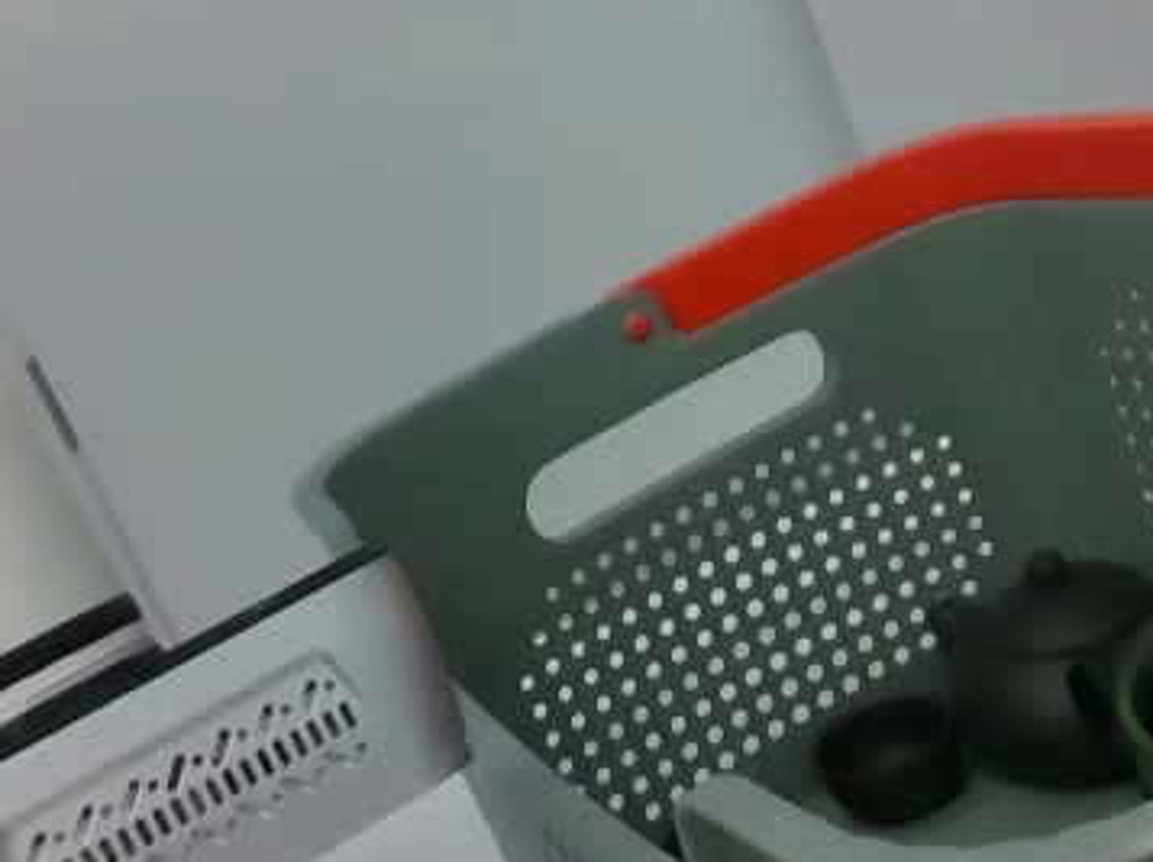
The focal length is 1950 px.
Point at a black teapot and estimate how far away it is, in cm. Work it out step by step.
Position in the image: (1035, 647)
Opposite edges: (1010, 775), (1064, 556)
Span in the image = sqrt((1064 - 1010)**2 + (775 - 556)**2) = 226 px
True span ~ 6.9 cm
Depth = focal length * true span / span in the image = 1950 * 6.9 / 226 = 59.5 cm
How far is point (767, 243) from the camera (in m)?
0.614
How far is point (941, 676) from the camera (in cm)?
64.4
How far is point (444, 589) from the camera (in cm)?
58.4
